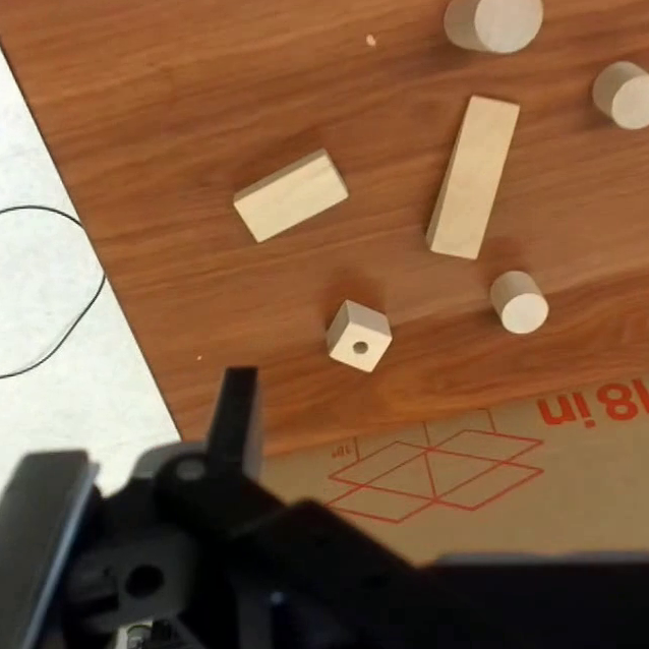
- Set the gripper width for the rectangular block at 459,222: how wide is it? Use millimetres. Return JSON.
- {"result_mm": 31}
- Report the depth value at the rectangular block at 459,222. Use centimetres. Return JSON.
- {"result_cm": 44.7}
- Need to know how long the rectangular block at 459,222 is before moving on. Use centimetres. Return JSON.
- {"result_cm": 9.3}
